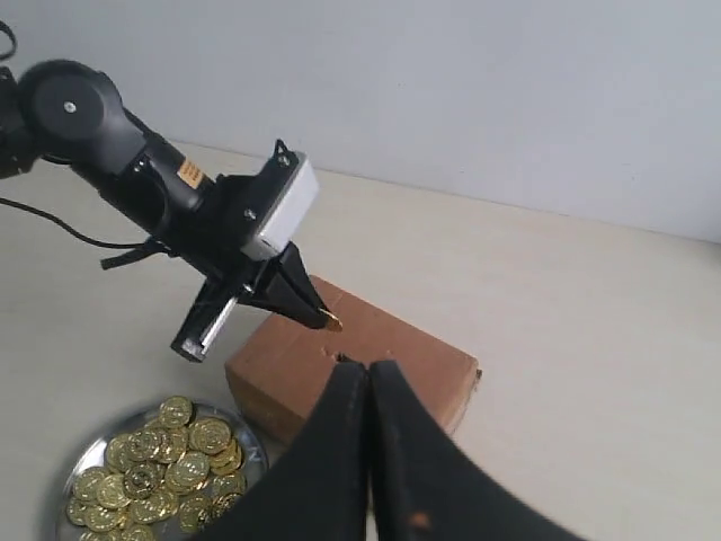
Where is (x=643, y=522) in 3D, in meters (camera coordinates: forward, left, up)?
(0.507, -0.258, -0.247)

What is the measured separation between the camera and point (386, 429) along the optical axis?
8.8 centimetres

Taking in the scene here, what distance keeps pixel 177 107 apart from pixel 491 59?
0.498 metres

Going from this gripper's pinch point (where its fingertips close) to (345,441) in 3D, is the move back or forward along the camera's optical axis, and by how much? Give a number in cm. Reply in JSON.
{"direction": "back", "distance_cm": 3.5}

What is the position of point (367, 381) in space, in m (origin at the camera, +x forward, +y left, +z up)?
(0.105, -0.002, -0.025)

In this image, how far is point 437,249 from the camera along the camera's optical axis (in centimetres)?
74.2

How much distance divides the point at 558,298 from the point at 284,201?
0.448m

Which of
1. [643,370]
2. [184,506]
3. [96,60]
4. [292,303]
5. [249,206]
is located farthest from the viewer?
[96,60]

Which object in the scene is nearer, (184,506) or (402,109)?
(184,506)

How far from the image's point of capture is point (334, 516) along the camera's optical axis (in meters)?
0.065

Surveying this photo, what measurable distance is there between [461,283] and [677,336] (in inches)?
9.76

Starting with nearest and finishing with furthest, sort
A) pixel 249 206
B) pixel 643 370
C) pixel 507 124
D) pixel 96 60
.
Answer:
pixel 249 206
pixel 643 370
pixel 507 124
pixel 96 60

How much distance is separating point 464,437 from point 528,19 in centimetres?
44.6

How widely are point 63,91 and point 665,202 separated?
680mm

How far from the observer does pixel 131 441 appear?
1.853ft

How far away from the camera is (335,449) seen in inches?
3.24

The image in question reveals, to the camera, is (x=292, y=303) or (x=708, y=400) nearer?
(x=292, y=303)

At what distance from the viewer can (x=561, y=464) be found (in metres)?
0.544

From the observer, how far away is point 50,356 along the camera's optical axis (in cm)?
64.6

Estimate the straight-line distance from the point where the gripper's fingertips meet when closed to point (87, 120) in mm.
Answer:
286

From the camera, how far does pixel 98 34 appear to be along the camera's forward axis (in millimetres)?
822

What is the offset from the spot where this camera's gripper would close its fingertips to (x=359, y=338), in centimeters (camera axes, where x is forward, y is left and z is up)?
(40.7, 0.1, -5.1)

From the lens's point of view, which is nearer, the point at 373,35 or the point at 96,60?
the point at 373,35

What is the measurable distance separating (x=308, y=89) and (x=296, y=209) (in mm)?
450

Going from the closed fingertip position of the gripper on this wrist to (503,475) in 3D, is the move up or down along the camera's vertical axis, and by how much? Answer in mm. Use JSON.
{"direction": "down", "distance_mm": 184}

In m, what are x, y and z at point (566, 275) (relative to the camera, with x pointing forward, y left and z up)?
(0.703, -0.261, -0.033)

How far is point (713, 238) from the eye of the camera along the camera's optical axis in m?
0.727
